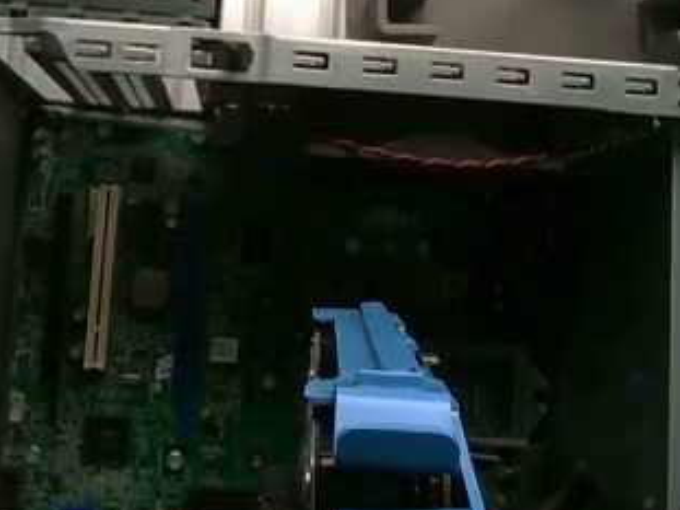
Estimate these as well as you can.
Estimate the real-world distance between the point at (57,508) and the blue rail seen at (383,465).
32.7 cm.

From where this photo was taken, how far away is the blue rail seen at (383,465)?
12.5 cm.

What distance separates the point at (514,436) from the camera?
41.5 cm.

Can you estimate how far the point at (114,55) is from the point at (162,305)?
17.5 cm.

